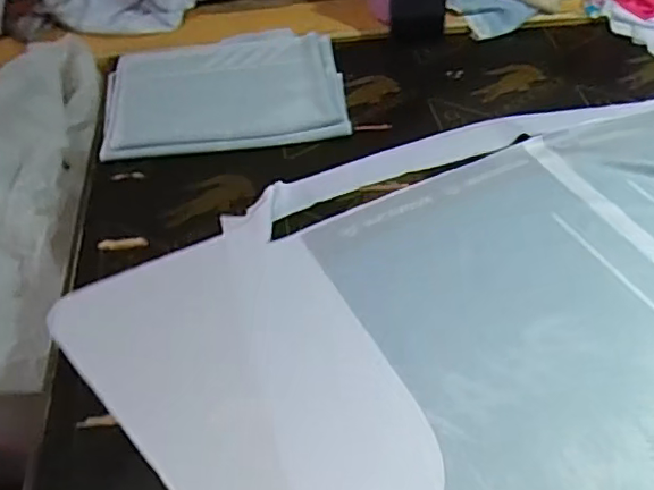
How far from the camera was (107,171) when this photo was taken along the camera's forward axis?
0.738 metres

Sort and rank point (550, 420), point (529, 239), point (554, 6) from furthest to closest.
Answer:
point (554, 6) > point (529, 239) > point (550, 420)

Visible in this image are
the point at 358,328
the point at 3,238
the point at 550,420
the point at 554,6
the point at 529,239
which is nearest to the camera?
the point at 550,420

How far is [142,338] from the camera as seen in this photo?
1.936ft

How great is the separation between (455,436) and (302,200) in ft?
0.984

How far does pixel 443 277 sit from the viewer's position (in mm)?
631

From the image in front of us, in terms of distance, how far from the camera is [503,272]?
63.5 centimetres

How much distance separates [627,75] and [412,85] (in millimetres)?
282

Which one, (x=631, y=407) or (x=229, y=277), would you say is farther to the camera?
(x=229, y=277)

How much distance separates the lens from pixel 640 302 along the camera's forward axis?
60.7 centimetres

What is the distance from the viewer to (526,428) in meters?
0.539

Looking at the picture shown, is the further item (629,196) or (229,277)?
(629,196)

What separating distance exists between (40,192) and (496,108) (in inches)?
22.96

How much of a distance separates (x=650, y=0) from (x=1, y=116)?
33.97 inches

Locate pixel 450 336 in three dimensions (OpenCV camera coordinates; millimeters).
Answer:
(115, 86, 595)

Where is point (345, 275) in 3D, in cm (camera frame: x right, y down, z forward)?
(1.9, 3.0, 63.5)

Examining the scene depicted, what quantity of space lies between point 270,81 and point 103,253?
311 millimetres

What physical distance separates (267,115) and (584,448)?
504 millimetres

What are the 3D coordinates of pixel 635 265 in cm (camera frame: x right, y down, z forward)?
(30.9, 2.1, 63.7)

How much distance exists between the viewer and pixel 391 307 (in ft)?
2.009

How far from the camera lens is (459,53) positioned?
89.1 centimetres

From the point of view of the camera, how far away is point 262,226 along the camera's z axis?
0.677m

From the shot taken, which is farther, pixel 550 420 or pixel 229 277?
pixel 229 277
